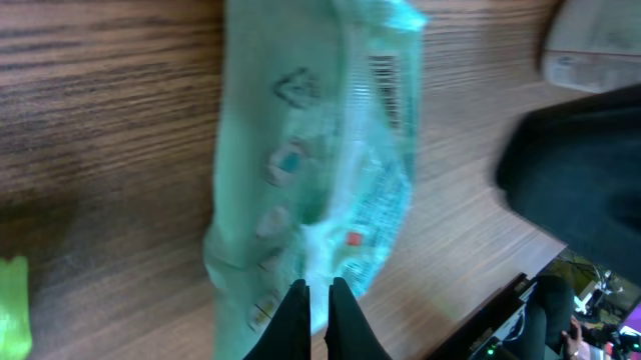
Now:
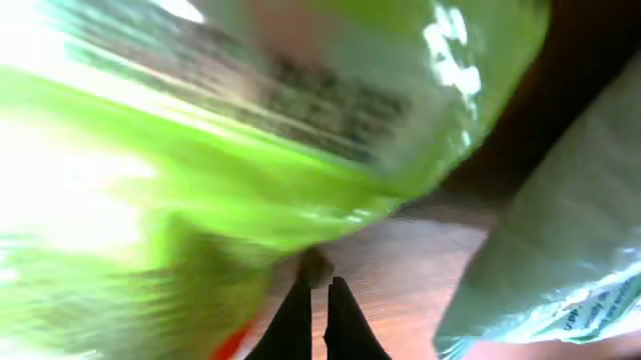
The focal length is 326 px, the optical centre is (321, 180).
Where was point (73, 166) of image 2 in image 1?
out of view
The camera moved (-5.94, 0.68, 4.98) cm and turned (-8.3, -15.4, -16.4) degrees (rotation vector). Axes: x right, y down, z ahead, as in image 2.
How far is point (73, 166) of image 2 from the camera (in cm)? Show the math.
In image 1: out of view, so can't triangulate
Estimated depth: about 5.7 cm
